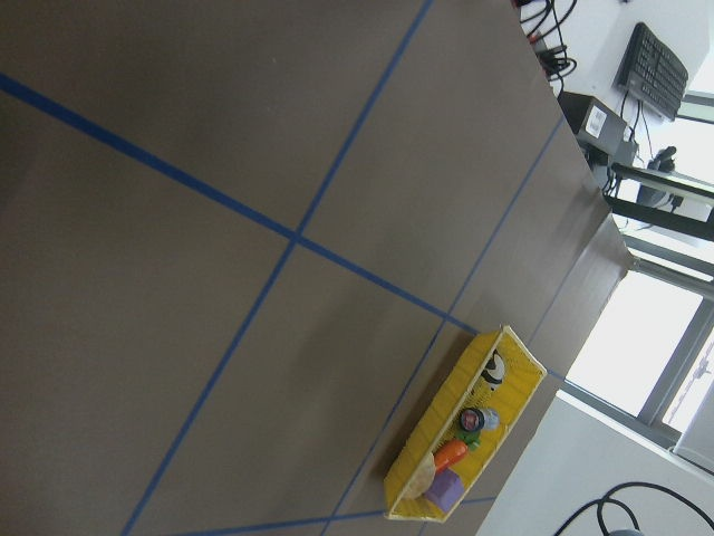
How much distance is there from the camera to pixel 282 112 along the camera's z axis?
1.622ft

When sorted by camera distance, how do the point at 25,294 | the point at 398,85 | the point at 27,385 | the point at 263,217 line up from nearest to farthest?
the point at 25,294 → the point at 27,385 → the point at 263,217 → the point at 398,85

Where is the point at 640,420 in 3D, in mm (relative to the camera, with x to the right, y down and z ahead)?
(1381, 730, 2513)

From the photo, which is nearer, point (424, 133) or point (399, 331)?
point (424, 133)

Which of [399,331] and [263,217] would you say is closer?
[263,217]

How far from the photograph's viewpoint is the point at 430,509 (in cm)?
103.3

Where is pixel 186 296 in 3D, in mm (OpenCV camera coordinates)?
(-166, 26, 506)

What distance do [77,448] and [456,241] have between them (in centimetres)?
56.1

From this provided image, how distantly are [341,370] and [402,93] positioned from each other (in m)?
0.38

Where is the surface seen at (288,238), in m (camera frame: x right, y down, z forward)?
(-0.075, -0.035, 0.564)

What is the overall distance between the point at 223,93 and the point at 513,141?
0.50m

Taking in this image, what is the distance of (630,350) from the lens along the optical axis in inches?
104.79

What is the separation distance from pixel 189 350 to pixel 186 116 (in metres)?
0.23

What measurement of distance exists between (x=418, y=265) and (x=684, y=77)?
3.763 feet

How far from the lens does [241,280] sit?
544 millimetres

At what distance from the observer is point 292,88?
0.49m

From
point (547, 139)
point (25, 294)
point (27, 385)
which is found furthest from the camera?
point (547, 139)

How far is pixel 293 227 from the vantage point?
0.56 metres

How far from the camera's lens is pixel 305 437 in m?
0.73

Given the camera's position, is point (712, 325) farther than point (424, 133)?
Yes

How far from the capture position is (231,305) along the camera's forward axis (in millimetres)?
548

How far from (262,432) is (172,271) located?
0.919 ft

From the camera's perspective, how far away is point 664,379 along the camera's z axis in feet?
8.30
